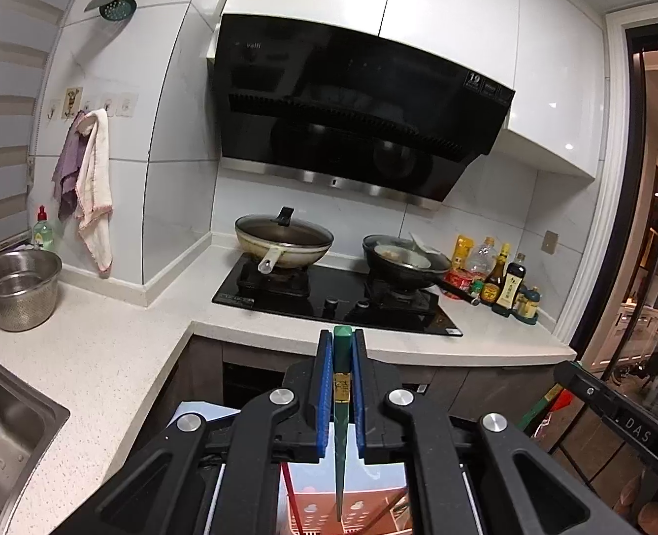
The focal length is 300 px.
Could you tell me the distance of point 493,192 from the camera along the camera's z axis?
1227mm

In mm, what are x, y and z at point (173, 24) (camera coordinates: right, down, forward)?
(-365, -545, 453)

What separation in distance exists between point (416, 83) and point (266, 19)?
0.46 metres

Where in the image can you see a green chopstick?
(341, 437)

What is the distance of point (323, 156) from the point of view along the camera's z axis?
3.399ft

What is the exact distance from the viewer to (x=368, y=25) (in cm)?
63.5

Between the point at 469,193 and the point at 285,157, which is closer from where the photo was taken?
the point at 285,157

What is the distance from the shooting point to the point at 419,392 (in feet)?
2.73

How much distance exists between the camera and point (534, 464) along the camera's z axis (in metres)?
0.04

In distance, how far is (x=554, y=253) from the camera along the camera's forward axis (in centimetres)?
106.0

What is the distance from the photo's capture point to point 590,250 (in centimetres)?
83.7

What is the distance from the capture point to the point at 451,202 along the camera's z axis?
4.037 feet

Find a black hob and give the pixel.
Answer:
(341, 296)

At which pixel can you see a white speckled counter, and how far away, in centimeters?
(110, 363), 45.4 centimeters

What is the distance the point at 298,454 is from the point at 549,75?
3.995 feet

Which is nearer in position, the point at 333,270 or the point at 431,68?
the point at 431,68

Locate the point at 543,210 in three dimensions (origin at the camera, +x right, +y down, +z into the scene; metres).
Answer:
(1.010, -0.266, 1.153)

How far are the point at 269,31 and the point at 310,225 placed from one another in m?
0.63

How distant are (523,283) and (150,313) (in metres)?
1.49

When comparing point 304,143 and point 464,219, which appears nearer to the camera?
point 304,143

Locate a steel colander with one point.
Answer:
[18,289]
